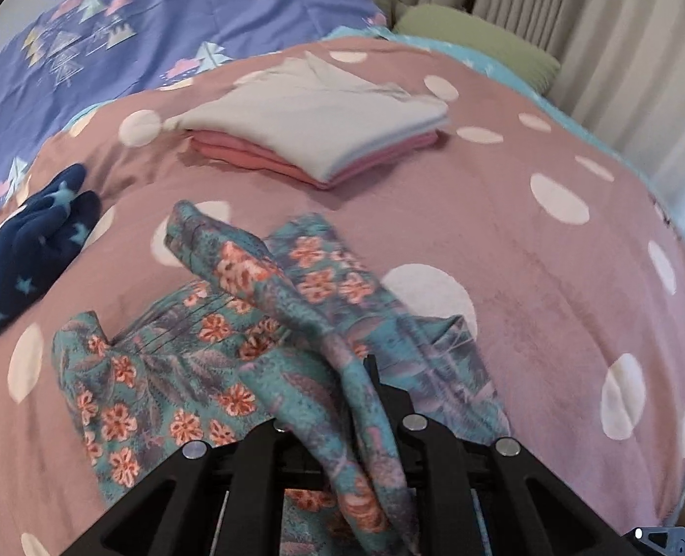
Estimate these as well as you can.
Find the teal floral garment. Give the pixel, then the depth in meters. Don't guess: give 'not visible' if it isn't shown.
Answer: <198, 372>, 0.14 m
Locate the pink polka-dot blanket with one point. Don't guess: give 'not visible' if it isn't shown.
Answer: <552, 274>
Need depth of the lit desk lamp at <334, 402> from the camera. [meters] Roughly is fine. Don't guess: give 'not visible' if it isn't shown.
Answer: not visible
